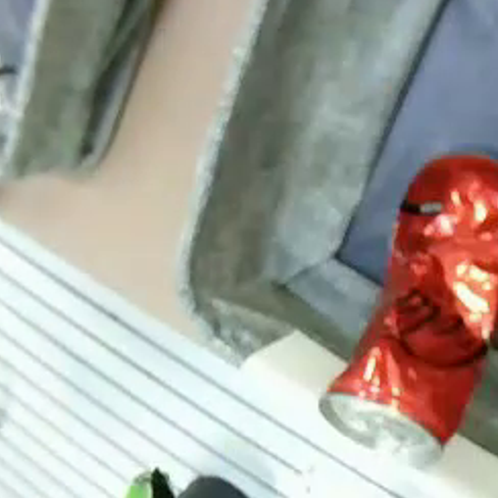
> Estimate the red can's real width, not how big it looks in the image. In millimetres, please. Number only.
49
